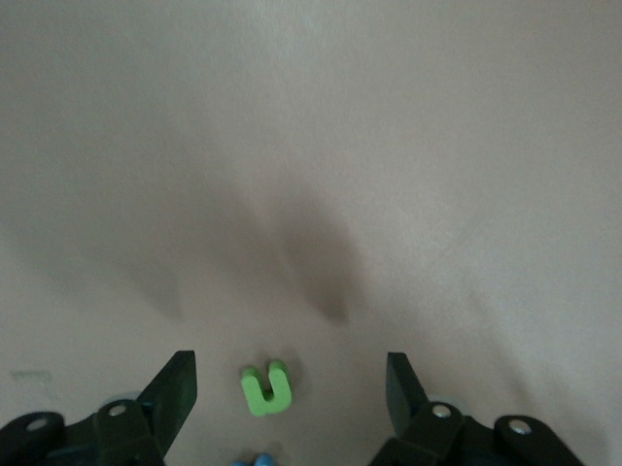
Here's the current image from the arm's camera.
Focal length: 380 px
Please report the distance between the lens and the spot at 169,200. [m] roughly 0.179 metres
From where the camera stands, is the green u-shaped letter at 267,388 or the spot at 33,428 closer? the spot at 33,428
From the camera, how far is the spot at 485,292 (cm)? roughly 19.4 centimetres
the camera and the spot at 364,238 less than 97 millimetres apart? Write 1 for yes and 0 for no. 0
